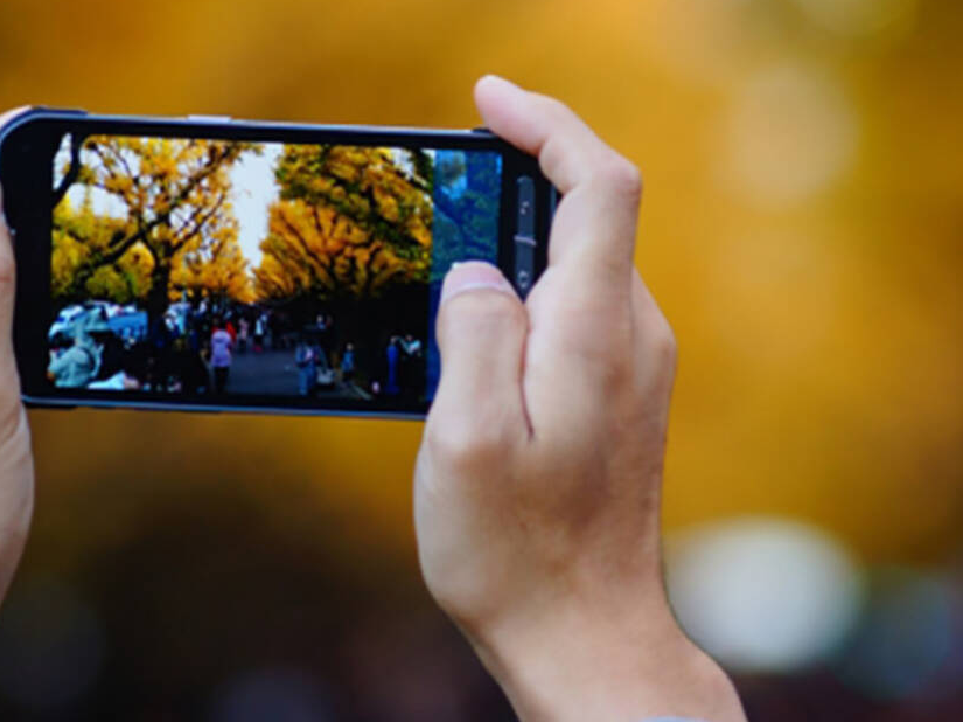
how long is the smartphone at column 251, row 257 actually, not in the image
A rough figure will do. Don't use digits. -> Fourteen centimetres
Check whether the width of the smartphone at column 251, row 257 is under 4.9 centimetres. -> No
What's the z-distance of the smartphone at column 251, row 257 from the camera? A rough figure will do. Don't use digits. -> Forty-eight centimetres
